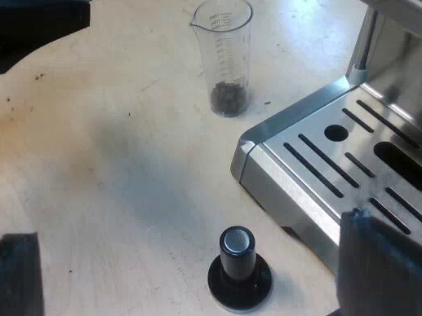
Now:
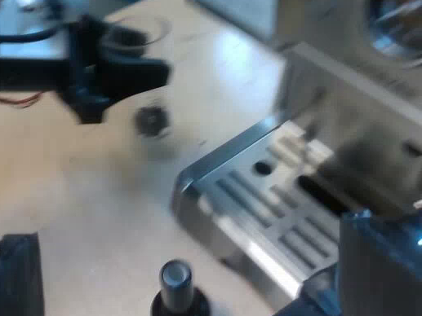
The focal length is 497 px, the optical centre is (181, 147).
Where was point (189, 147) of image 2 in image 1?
[255, 106]
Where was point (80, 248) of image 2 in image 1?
[137, 206]
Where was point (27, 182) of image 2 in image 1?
[85, 136]
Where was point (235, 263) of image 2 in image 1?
[301, 233]
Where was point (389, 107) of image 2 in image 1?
out of view
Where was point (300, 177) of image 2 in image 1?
[380, 145]
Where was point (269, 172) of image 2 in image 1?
[344, 137]
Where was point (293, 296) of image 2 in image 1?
hidden
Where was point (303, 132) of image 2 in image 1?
[382, 95]
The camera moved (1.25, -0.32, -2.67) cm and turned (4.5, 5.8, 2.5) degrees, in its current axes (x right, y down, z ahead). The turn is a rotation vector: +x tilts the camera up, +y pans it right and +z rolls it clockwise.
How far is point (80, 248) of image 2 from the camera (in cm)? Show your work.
Match in image 1: (137, 206)
Lens distortion: small
With the camera's turn undone = (137, 206) rotated by (-4.5, -5.8, -2.5) degrees = (88, 250)
Shift in x = 88 - 80 = 8 px, too small to triangulate
Depth ≈ 47.6 cm
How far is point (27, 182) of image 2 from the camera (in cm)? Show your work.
Match in image 1: (85, 136)
Lens distortion: small
With the camera's turn undone = (85, 136) rotated by (-4.5, -5.8, -2.5) degrees = (32, 181)
Shift in x = 32 - 27 = 5 px, too small to triangulate
Depth ≈ 53.7 cm
